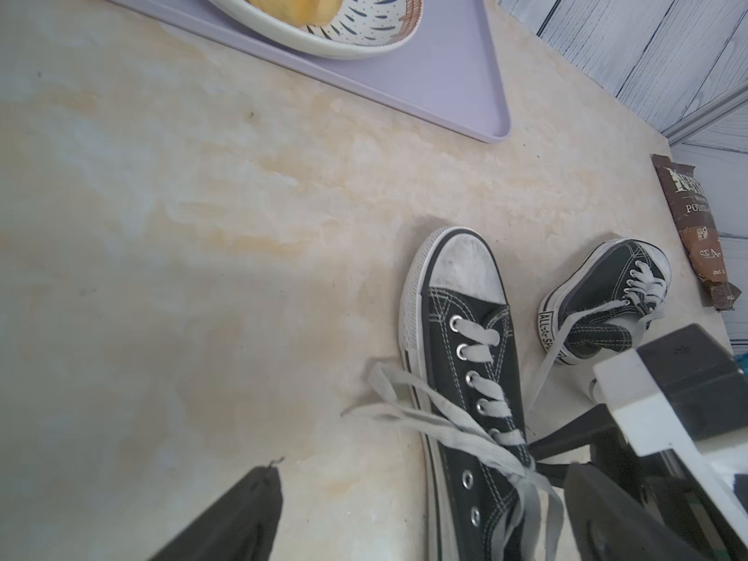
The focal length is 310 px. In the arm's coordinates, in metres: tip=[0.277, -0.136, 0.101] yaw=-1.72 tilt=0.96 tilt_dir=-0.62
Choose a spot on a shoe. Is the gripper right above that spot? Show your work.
Shoe: pixel (457, 340)
Going straight down, the gripper lands at: (322, 451)
Error right in the image ~ 0.063 m
Error up in the image ~ 0.056 m
Image right, in the arm's axes = (cos(yaw), sin(yaw)) = (cos(-1.72), sin(-1.72)) = (-0.149, -0.989)
Image up, in the arm's axes = (-sin(yaw), cos(yaw)) = (0.989, -0.149)
Move = error right * image right + error up * image up = 0.063 * (-0.149, -0.989) + 0.056 * (0.989, -0.149) = (0.046, -0.071) m
New position = tip + move = (0.277, -0.136) + (0.046, -0.071) = (0.323, -0.207) m
Length of the move = sqrt(0.046**2 + (-0.071)**2) = 0.085 m
Lined up (within 0.02 m)? 0.085 >= 0.02, so no
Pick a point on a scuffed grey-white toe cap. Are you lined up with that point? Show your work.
Scuffed grey-white toe cap: pixel (463, 271)
Going straight down, the gripper lands at: (322, 451)
Error right in the image ~ 0.073 m
Error up in the image ~ 0.100 m
Image right, in the arm's axes = (cos(yaw), sin(yaw)) = (cos(-1.72), sin(-1.72)) = (-0.149, -0.989)
Image up, in the arm's axes = (-sin(yaw), cos(yaw)) = (0.989, -0.149)
Move = error right * image right + error up * image up = 0.073 * (-0.149, -0.989) + 0.100 * (0.989, -0.149) = (0.088, -0.087) m
New position = tip + move = (0.277, -0.136) + (0.088, -0.087) = (0.365, -0.223) m
Length of the move = sqrt(0.088**2 + (-0.087)**2) = 0.124 m
Lined up (within 0.02 m)? 0.124 >= 0.02, so no
